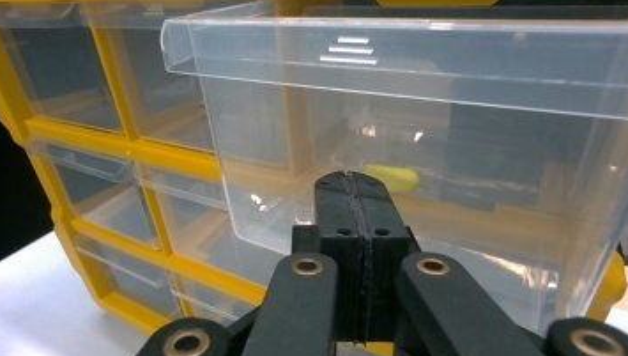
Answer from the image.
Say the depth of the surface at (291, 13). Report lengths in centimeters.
Around 14.6 centimeters.

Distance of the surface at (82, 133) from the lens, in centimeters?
Looks like 26.5 centimeters.

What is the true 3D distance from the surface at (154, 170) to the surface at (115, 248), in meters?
Estimated: 0.120 meters.

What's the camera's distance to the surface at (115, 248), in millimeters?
Approximately 319 millimeters.

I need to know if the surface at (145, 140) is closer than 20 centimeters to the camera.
No

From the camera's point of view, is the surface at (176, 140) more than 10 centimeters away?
Yes

